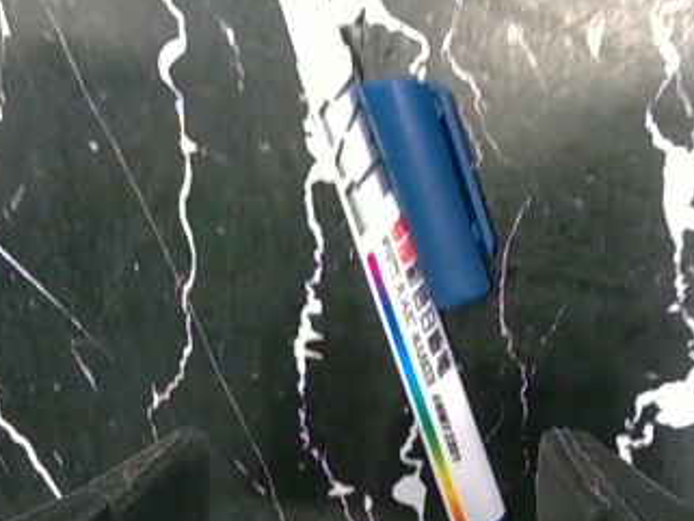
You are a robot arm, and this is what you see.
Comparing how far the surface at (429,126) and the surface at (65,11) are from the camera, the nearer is the surface at (429,126).
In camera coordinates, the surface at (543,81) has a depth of 15.1cm.
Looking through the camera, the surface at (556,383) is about 15.8cm away.
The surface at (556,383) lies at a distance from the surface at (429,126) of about 5.4cm.
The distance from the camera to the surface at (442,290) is 15.2cm.
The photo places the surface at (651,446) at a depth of 15.5cm.
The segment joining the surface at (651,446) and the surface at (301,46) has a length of 10.0cm.
